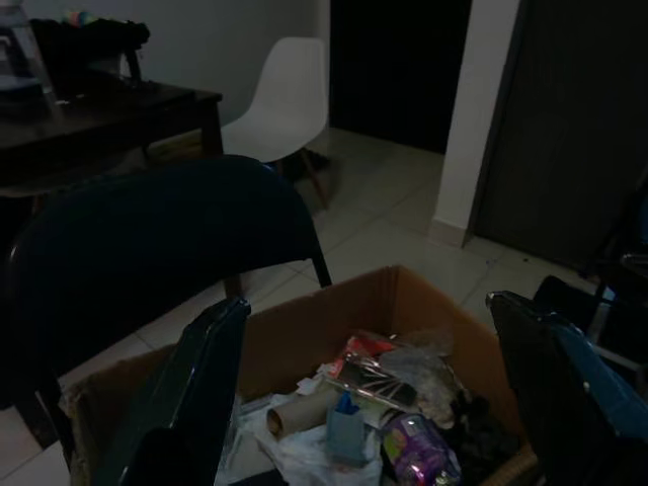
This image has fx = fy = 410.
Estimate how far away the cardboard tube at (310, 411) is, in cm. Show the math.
Actual size ≈ 8.7 cm
Opposite edges: (268, 424), (334, 404)
Size in pixels = √((334 − 268)² + (424 − 404)²) = 69 px
Depth = focal length × actual size ÷ size in pixels = 410 × 8.7 ÷ 69 = 51.7 cm
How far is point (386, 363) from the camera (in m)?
0.520
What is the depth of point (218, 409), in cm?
8.2
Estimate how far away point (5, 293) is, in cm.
46.7
